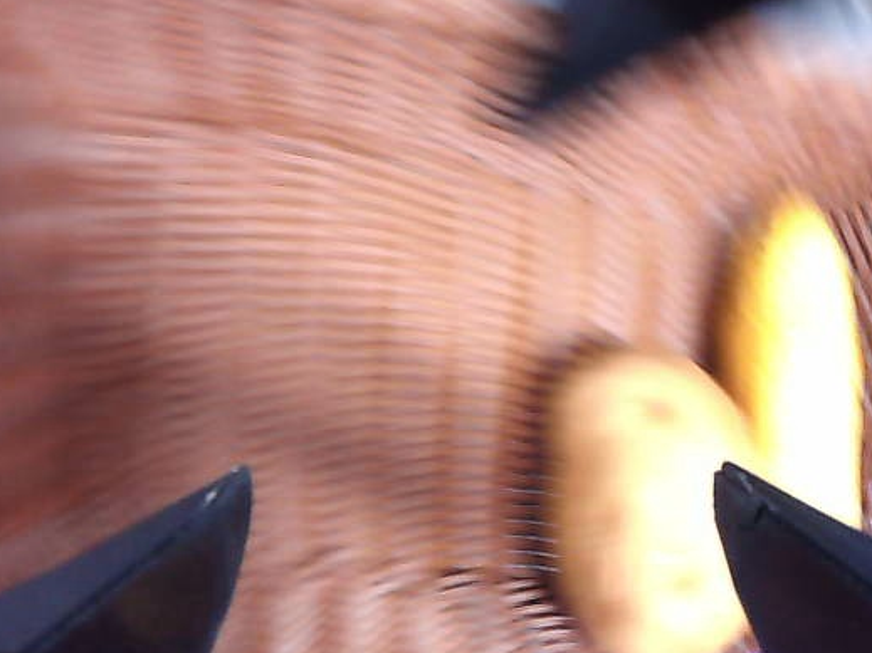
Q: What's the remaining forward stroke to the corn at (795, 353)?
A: 0.098 m or so.
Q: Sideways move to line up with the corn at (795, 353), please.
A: Should be 0.093 m right.
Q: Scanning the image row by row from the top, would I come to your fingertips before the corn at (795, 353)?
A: No.
